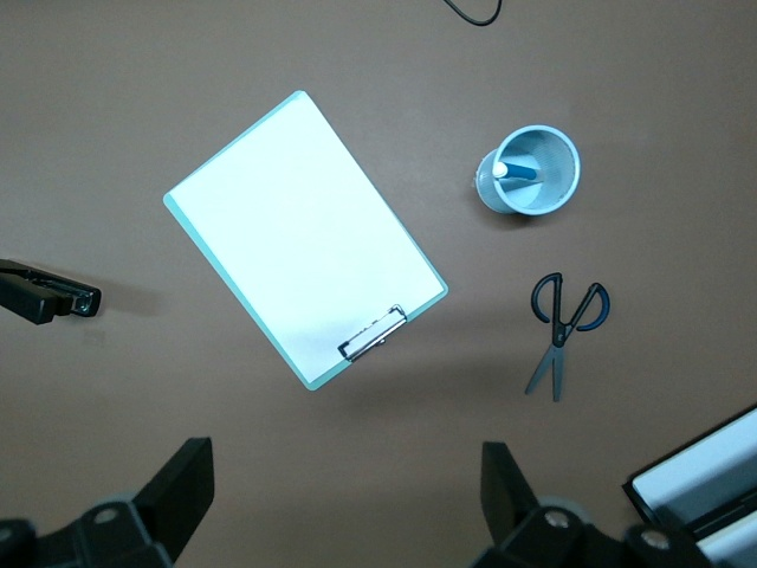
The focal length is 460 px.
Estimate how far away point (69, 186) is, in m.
0.57
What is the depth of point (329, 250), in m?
0.57
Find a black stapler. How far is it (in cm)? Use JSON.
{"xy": [36, 295], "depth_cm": 49.7}
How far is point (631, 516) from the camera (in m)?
0.60
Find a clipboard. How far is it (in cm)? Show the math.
Position in the image: (282, 210)
Opposite edges: (230, 142), (381, 342)
Size in the image = sqrt((381 - 230)^2 + (342 - 142)^2) = 251 px
True size: about 30.9 cm
Depth = focal length * true size / size in the image = 460 * 30.9 / 251 = 56.6 cm
